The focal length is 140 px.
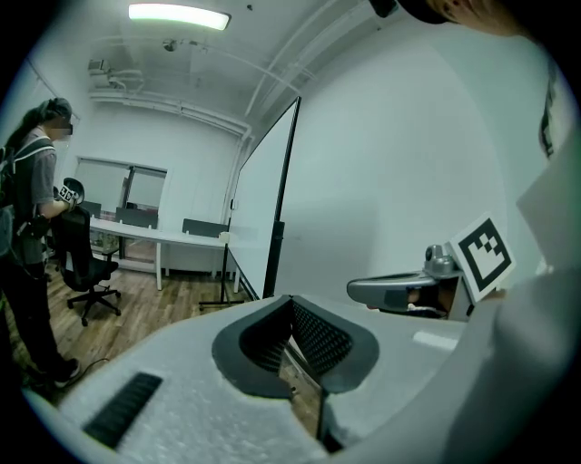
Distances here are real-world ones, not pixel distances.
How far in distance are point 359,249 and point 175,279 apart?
261.9 centimetres

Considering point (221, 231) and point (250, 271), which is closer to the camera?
point (250, 271)

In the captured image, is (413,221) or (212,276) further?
(212,276)

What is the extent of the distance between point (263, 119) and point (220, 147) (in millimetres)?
1301

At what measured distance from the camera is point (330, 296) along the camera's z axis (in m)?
0.827

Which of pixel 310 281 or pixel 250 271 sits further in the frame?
pixel 310 281

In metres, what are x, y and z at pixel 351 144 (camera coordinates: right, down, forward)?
(0.436, -0.619, 0.850)

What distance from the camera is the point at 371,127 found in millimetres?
718

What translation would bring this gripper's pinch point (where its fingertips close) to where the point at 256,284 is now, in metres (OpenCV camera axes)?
(-0.145, 0.160, 0.399)

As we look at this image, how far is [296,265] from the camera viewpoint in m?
1.165

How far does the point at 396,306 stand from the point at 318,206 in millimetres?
985

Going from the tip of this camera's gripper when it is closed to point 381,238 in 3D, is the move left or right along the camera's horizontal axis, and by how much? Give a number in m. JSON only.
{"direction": "right", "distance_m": 0.459}

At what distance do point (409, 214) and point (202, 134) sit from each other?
3.213m

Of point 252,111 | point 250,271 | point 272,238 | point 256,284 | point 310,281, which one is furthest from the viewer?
point 252,111

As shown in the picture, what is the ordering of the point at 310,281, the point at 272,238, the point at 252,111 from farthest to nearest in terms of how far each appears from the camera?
the point at 252,111 > the point at 310,281 > the point at 272,238

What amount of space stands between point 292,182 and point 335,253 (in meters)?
0.903

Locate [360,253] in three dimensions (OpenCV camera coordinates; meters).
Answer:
(0.391, 0.132, 0.717)

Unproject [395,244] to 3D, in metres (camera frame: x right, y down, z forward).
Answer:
(0.507, 0.070, 0.573)

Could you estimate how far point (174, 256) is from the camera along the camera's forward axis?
1918mm

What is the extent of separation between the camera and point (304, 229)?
3.773 ft

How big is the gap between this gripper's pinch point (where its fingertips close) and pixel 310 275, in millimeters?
956

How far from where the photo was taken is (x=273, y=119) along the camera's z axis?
249.1 centimetres

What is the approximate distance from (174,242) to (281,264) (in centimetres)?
143.4

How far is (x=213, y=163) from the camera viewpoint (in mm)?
2227

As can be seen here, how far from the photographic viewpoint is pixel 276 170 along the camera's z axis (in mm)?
508

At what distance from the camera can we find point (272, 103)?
215.3 cm

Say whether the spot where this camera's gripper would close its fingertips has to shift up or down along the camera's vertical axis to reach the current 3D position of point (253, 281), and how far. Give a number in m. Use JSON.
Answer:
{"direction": "down", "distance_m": 0.161}
